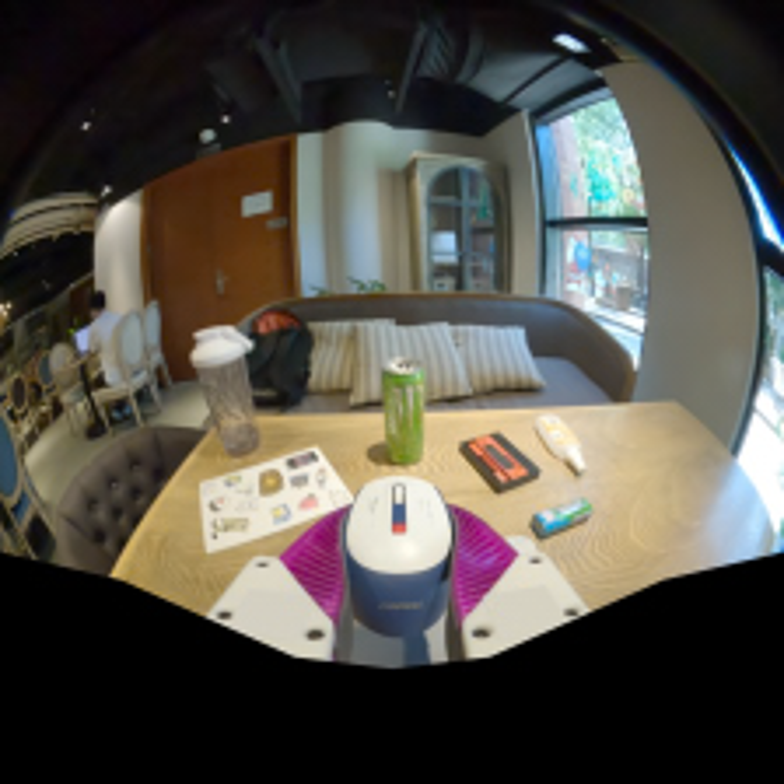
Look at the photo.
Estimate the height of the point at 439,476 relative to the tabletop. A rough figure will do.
0.00 meters
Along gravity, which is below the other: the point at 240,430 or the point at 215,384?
The point at 240,430
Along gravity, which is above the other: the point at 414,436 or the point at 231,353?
The point at 231,353
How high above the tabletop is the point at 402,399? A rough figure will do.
0.11 meters
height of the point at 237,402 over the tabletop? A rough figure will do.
0.10 meters
